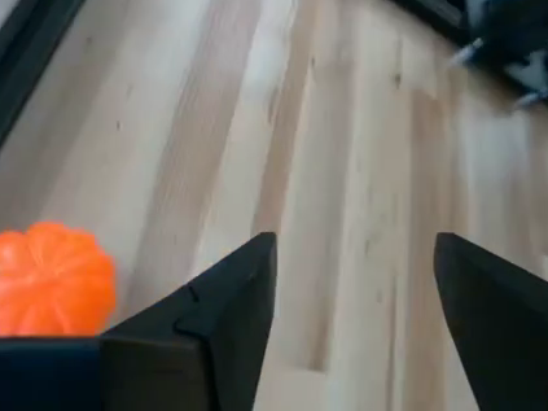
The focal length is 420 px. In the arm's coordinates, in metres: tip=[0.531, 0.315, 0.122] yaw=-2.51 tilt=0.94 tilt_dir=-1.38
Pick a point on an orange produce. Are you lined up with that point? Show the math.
Orange produce: at (35, 281)
Where the gripper would land if lowered straight down: (216, 320)
Error right in the picture ≈ -0.077 m
Error up in the picture ≈ 0.000 m
Picture right, in the arm's axes = (cos(yaw), sin(yaw)) = (cos(-2.51), sin(-2.51)) = (-0.807, -0.590)
Picture up, in the arm's axes = (-sin(yaw), cos(yaw)) = (0.590, -0.807)
Move = error right · picture right + error up · picture up = -0.077 · (-0.807, -0.590) + 0.000 · (0.590, -0.807) = (0.062, 0.045) m
Target = tip + move = (0.531, 0.315) + (0.062, 0.045) = (0.593, 0.360) m
Distance to move = √(0.062² + 0.045²) = 0.077 m
Lined up (within 0.02 m)? 0.077 ≥ 0.02, so no
